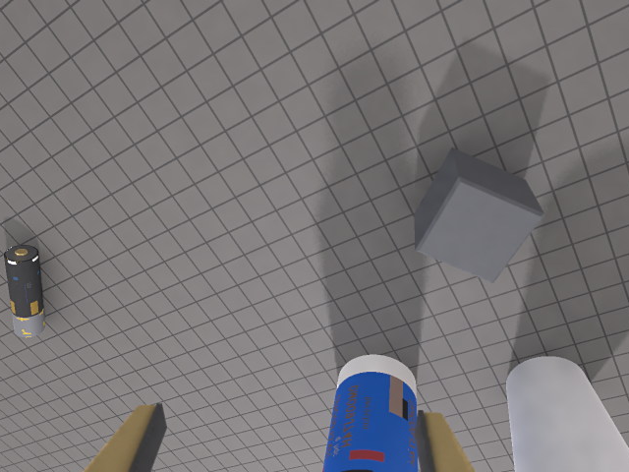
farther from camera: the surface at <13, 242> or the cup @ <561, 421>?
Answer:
The surface at <13, 242>.
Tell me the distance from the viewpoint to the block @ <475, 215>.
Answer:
199 mm.
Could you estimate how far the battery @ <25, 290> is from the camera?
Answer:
303 mm.
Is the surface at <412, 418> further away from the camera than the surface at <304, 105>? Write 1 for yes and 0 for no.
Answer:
1
